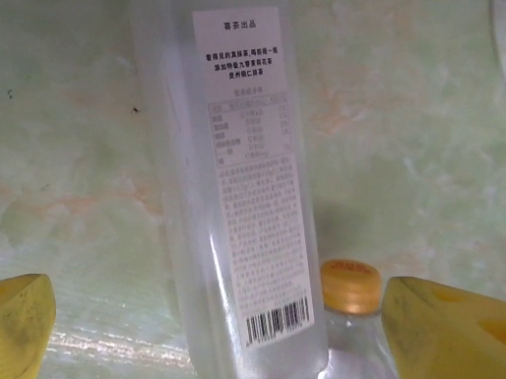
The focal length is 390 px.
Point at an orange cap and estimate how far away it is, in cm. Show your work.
Pixel: (352, 284)
Edges: (351, 260), (351, 313)
Size in the image = 313 − 260 = 53 px
Physical size ≈ 2.6 cm
Depth = focal length × physical size ÷ size in the image = 390 × 2.6 ÷ 53 = 19.1 cm
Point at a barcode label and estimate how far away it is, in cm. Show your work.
Pixel: (280, 321)
Edges: (248, 333), (308, 312)
Size in the image = √((308 − 248)² + (333 − 312)²) = 64 px
Physical size ≈ 2.6 cm
Depth = focal length × physical size ÷ size in the image = 390 × 2.6 ÷ 64 = 15.8 cm
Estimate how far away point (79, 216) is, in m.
0.176
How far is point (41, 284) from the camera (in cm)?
8.8
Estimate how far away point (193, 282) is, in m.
0.159
